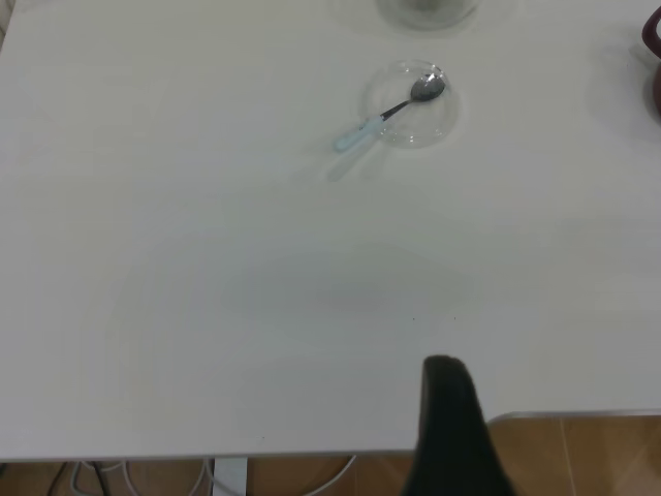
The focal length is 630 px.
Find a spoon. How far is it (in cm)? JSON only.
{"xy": [430, 85], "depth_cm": 57.8}
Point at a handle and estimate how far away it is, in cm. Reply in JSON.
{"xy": [373, 124], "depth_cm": 56.2}
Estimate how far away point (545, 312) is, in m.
0.489
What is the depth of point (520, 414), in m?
0.458
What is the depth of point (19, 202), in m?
0.534
